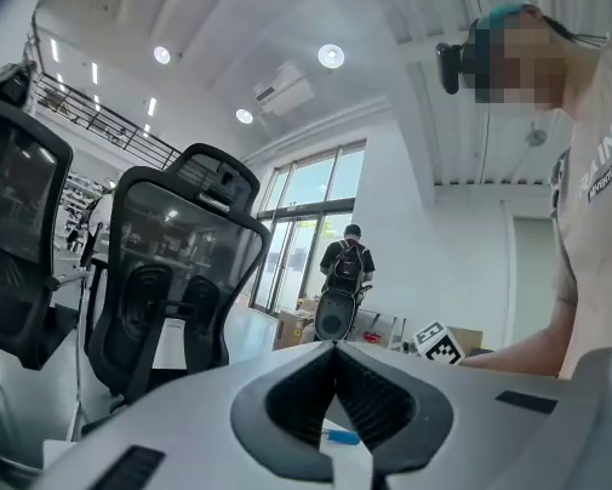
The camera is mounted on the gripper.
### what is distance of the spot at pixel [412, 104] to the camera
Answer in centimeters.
115.5

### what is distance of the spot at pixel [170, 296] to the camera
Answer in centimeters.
51.7

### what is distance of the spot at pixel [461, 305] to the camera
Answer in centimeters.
165.4

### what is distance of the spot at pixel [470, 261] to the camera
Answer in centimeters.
171.8

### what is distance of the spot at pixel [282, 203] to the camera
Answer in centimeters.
499.1

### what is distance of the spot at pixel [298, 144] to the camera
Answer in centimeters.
481.6

